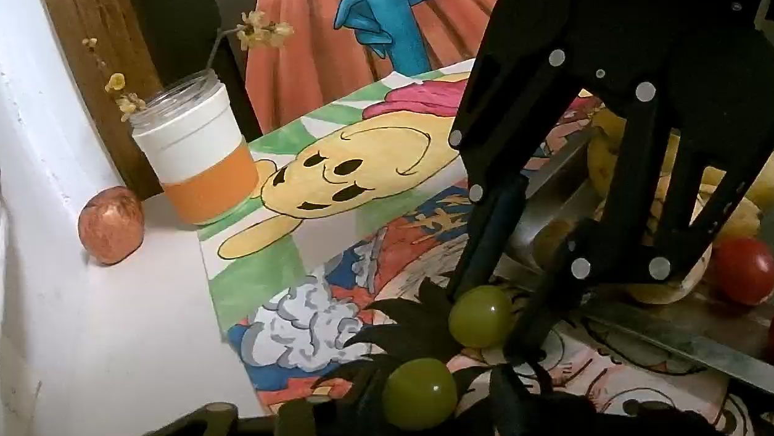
Q1. If the robot must push one through a tight opening, which is the riskier choice, the small brown round fruit at pixel (x=110, y=220) or the green grape at pixel (x=419, y=390)?
A1. the small brown round fruit

Q2. Of the green grape at pixel (x=419, y=390) and the small brown round fruit at pixel (x=110, y=220), is the small brown round fruit at pixel (x=110, y=220) the one that isn't nearer the camera?
A2. yes

Q3. Which has fewer pixel columns between it and the image's left edge: the green grape at pixel (x=419, y=390) or the small brown round fruit at pixel (x=110, y=220)?
A3. the small brown round fruit

Q4. If a camera's view just spans the green grape at pixel (x=419, y=390), would the small brown round fruit at pixel (x=110, y=220) at that same distance fit inside it too?
A4. no

Q5. To focus on the green grape at pixel (x=419, y=390) instead of the small brown round fruit at pixel (x=110, y=220), should a photographer set the lens farther or nearer?
A5. nearer

